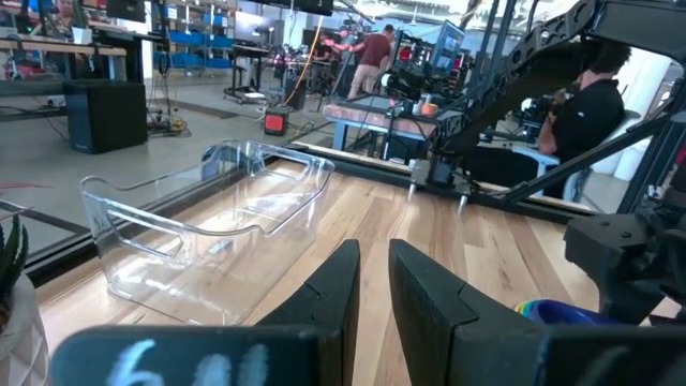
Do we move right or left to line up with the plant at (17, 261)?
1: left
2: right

1

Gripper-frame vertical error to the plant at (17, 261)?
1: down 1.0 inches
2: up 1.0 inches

1

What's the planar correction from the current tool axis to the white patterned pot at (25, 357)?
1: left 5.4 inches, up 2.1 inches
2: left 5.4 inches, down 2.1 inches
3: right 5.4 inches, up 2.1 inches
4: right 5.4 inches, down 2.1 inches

2

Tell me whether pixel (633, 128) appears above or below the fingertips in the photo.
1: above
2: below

1

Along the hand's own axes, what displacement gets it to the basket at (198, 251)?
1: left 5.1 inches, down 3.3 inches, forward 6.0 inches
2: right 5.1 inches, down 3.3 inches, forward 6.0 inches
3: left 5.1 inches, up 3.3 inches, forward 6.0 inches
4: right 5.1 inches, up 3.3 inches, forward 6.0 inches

1

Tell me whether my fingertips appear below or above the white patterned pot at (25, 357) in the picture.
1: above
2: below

1

